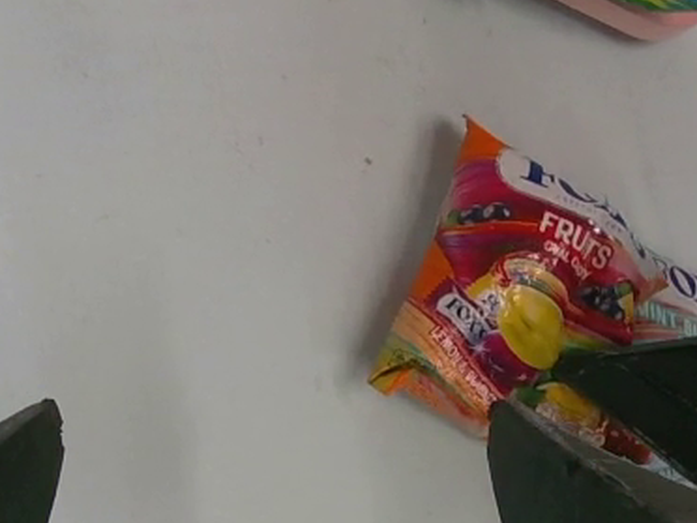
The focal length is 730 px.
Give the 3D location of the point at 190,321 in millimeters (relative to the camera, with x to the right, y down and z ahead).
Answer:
(-64, 24, 292)

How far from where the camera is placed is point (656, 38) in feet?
1.67

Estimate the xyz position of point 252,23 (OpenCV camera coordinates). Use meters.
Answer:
(-0.046, -0.111, 0.351)

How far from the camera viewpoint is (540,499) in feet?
0.39

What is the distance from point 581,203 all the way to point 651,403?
97 millimetres

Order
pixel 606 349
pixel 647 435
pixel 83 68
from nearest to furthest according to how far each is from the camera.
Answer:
1. pixel 83 68
2. pixel 647 435
3. pixel 606 349

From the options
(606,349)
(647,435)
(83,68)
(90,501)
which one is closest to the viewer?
(90,501)

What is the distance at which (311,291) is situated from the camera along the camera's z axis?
32.7 cm

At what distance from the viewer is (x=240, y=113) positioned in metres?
0.33

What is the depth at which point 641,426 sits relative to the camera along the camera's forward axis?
1.063 feet

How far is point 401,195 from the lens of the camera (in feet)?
1.22

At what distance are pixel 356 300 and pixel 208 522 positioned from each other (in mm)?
121

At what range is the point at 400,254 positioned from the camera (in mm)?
360

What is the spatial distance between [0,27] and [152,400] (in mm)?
158

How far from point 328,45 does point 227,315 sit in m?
0.15

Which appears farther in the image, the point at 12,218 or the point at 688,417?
the point at 688,417

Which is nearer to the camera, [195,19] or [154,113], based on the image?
[154,113]

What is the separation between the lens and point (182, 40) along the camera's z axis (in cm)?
32.8

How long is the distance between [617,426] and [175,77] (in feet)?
0.82

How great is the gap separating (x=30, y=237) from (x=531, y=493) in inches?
8.38

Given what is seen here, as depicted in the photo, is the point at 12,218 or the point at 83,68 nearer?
the point at 12,218

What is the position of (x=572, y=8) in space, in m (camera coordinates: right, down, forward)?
(0.132, -0.150, 0.465)

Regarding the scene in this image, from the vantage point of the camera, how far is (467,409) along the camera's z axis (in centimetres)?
32.7
